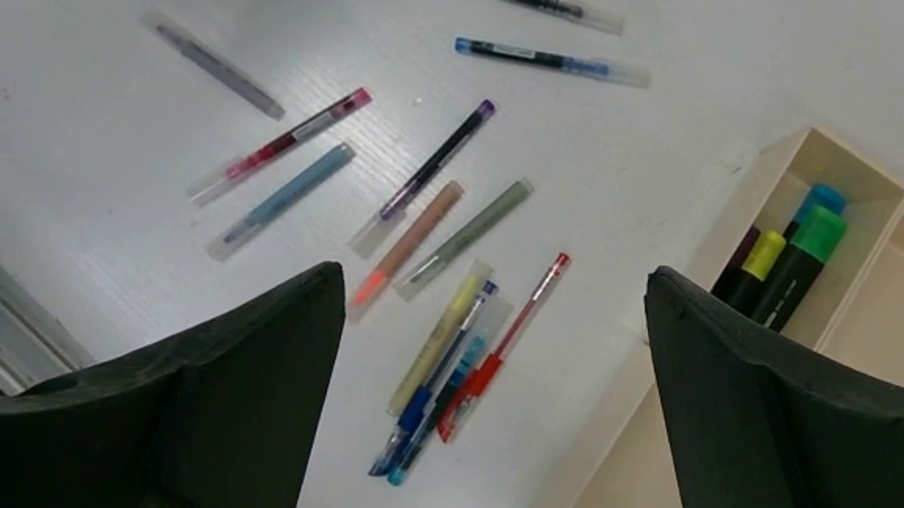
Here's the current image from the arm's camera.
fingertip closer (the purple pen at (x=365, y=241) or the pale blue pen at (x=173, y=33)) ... The purple pen
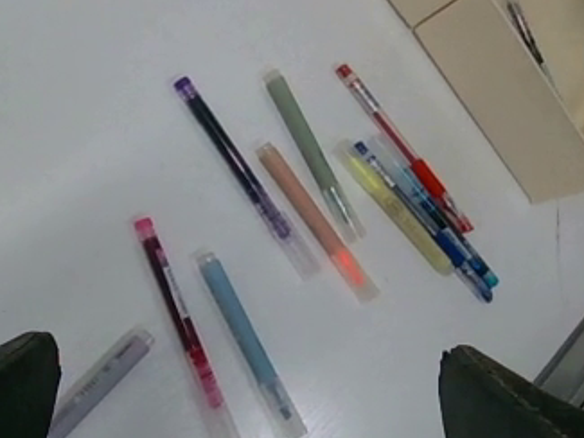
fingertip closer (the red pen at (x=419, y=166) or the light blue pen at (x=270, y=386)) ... The light blue pen
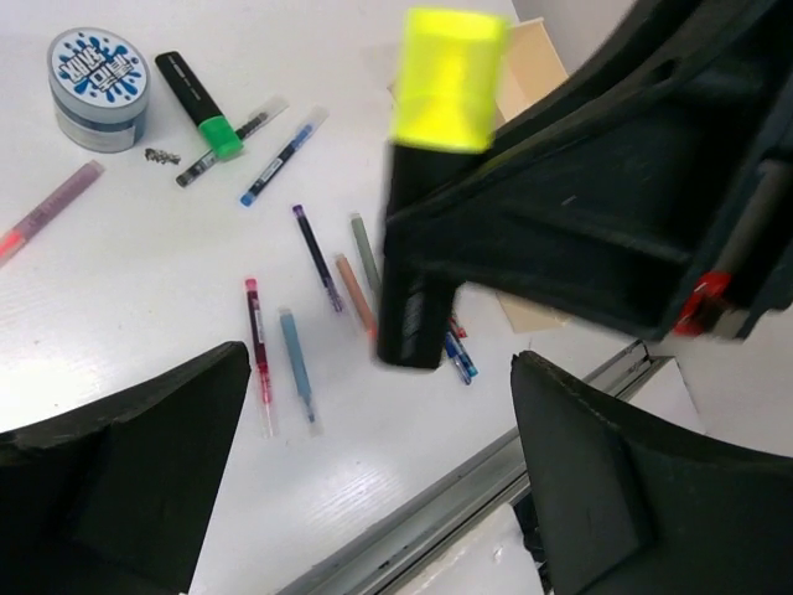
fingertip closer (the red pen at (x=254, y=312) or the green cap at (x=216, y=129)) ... The red pen
